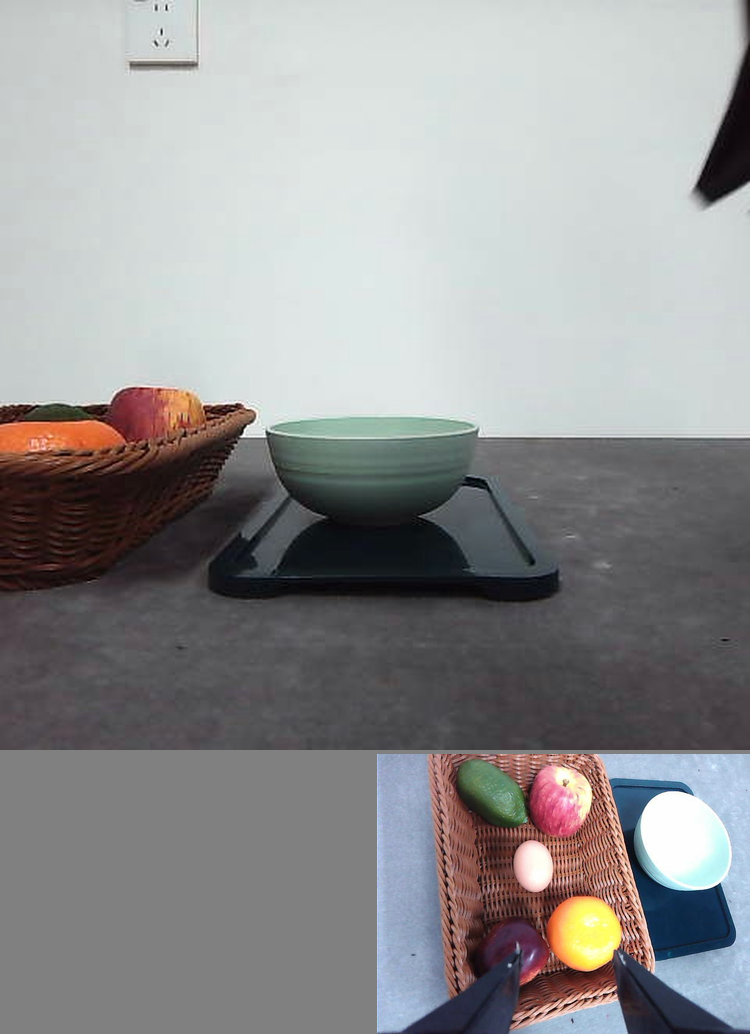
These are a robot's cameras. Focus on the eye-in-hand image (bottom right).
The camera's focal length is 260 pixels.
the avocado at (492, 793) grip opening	5.4 centimeters
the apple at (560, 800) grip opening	6.9 centimeters
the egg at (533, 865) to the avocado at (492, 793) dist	8.5 centimeters
